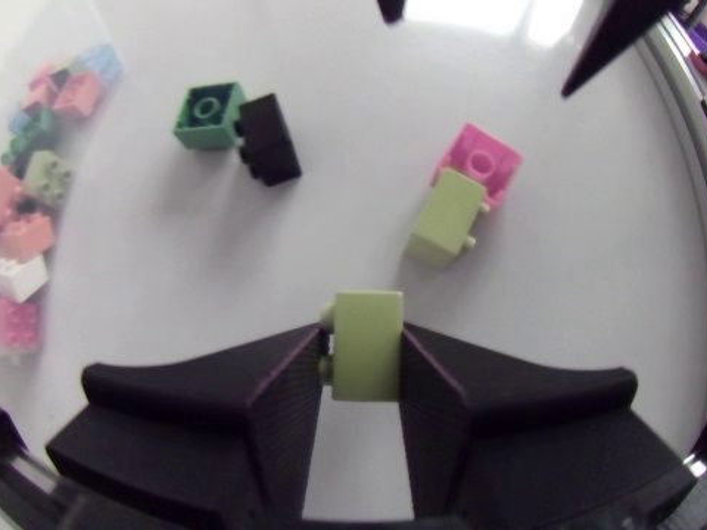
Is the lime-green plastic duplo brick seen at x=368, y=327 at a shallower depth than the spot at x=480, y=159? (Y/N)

Y

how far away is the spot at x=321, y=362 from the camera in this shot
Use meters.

The depth is 0.098 m.

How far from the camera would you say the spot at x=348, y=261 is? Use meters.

It's 0.150 m away.

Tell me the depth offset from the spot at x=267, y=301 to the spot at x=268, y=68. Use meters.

0.030 m behind.

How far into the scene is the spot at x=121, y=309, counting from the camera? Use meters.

That's 0.148 m.

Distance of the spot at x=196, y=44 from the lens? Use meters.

Its depth is about 0.188 m.

